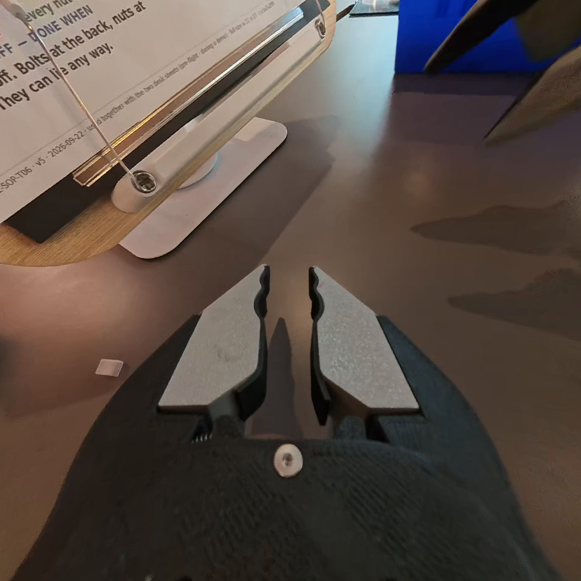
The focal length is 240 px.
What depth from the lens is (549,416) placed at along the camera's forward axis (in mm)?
130

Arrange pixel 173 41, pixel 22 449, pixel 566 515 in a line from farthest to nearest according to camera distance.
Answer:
pixel 22 449 > pixel 173 41 > pixel 566 515

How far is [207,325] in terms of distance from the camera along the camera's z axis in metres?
0.090

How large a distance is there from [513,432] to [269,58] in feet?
0.923

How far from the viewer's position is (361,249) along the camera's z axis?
0.199 metres

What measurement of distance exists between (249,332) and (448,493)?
0.065 m

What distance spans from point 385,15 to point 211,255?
51.2cm

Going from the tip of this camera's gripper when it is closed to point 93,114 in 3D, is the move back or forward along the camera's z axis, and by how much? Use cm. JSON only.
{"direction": "back", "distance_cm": 2.6}

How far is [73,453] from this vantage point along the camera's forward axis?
16.0 cm

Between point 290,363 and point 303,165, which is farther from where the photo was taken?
point 303,165

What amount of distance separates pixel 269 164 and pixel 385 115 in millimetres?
143

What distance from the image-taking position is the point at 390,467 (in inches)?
1.92

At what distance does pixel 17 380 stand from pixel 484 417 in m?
0.327

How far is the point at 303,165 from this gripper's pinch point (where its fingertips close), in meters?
0.161

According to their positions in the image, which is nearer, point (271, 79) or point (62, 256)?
point (62, 256)

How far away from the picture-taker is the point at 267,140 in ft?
0.934

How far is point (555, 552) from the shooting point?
0.353 ft

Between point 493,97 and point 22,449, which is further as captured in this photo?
point 493,97

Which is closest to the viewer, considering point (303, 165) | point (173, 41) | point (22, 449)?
point (173, 41)

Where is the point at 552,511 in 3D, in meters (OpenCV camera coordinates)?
(0.122, 0.103, 0.113)

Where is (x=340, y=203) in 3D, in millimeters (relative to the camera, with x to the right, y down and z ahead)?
(46, -81, 226)

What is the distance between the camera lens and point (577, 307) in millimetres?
152

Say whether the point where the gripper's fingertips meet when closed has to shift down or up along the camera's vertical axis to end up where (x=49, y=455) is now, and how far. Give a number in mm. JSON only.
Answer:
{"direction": "down", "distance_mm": 124}

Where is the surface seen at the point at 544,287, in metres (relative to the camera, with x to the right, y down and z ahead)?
(0.168, -0.002, 0.161)

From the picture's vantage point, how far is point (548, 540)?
11.0cm

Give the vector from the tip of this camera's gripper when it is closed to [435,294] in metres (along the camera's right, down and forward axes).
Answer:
(0.102, 0.018, 0.019)

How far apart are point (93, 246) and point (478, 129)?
0.341 meters
